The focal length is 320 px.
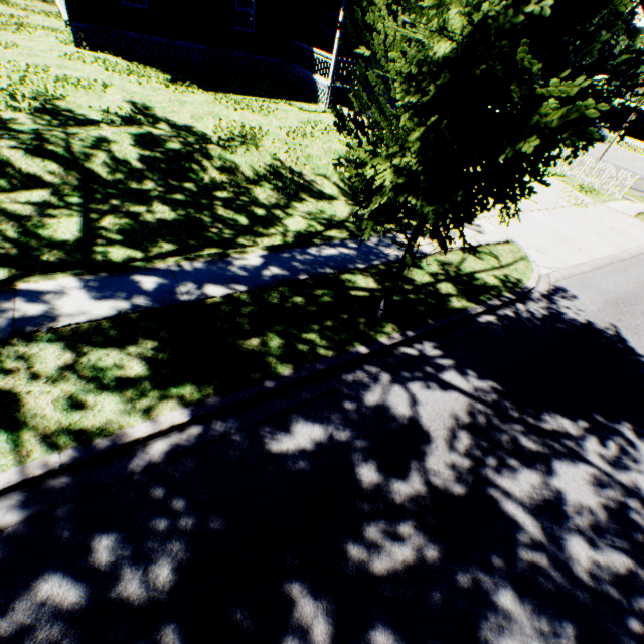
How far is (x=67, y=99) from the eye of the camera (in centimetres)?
942

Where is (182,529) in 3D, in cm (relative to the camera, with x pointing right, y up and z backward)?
(-144, -214, -332)

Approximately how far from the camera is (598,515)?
171 inches

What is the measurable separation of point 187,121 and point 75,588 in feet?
38.5

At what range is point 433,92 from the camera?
3.13 meters

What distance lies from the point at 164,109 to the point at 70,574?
12.3m

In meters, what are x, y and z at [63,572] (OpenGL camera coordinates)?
(-2.34, -2.27, -2.92)

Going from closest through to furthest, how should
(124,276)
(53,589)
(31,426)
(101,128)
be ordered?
1. (53,589)
2. (31,426)
3. (124,276)
4. (101,128)

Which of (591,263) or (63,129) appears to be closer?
(63,129)

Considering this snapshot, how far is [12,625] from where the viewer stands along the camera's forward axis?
2.64 meters

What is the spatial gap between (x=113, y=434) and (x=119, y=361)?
3.53 feet

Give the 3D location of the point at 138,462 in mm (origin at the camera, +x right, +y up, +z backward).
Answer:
(-2104, -1608, -3689)

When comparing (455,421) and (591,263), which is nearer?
(455,421)

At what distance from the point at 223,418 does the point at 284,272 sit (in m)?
3.35

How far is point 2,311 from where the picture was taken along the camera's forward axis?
182 inches

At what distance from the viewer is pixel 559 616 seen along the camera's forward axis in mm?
3441

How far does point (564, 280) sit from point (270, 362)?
9.04 m

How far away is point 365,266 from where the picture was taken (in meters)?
7.46

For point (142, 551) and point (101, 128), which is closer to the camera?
point (142, 551)

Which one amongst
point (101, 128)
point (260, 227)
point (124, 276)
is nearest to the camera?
point (124, 276)

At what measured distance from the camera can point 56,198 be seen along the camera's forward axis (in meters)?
6.81

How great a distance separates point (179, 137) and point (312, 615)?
36.7ft

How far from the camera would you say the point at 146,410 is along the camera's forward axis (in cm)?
402
